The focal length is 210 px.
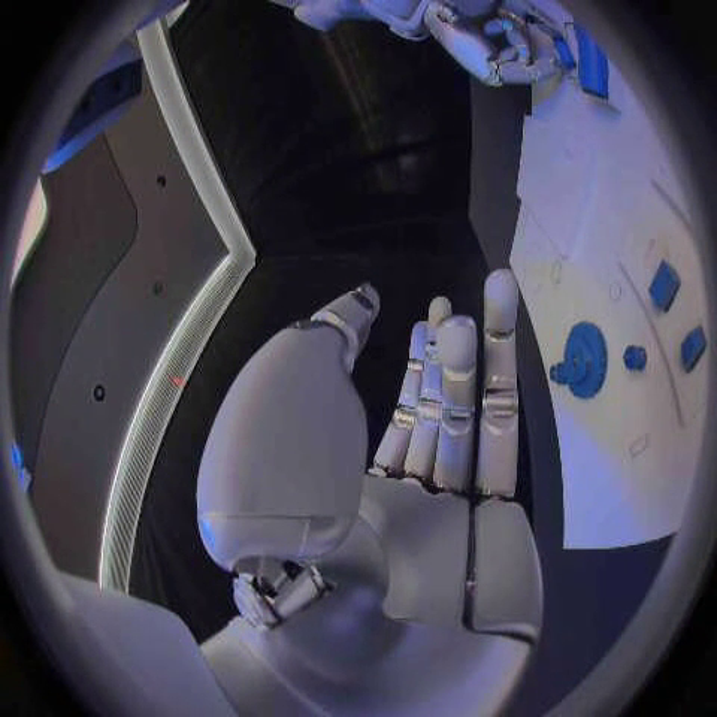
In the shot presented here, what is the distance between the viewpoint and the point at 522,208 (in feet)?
0.774

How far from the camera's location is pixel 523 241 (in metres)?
0.251

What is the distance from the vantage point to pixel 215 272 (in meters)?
1.060

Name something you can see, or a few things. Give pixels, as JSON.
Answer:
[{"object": "board", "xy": [598, 209]}]

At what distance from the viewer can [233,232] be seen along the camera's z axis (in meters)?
1.147

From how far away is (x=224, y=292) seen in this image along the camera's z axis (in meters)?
1.076

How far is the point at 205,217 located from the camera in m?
1.015

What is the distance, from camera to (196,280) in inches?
38.38
